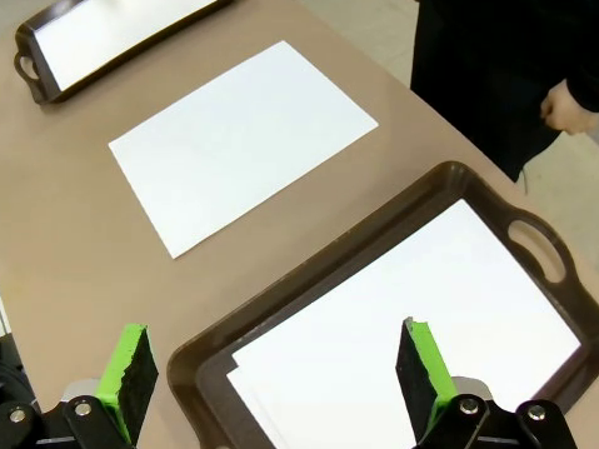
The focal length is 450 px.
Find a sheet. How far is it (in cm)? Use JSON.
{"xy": [209, 158], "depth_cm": 55.8}
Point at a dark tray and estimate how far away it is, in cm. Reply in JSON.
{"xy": [223, 423], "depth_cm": 39.8}
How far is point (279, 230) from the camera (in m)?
0.497
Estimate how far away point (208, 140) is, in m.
0.572
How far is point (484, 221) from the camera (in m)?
0.458
